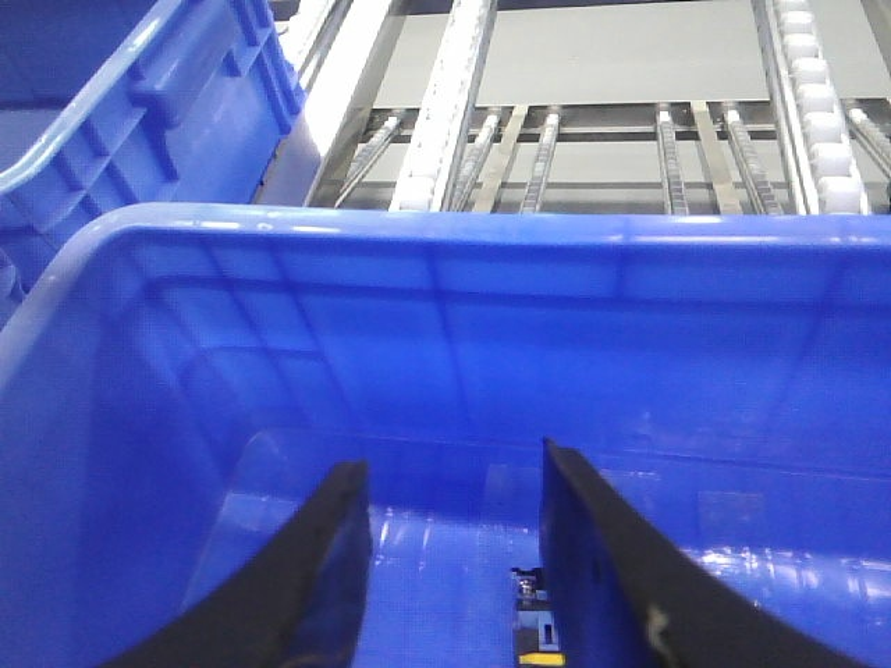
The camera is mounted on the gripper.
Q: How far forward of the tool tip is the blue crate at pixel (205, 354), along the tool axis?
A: Roughly 201 millimetres.
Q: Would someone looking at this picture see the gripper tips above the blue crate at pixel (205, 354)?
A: No.
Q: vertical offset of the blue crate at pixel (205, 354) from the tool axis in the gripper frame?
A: 58 millimetres down.
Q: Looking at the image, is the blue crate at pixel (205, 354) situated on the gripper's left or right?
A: Left.
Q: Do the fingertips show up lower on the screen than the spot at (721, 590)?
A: No.
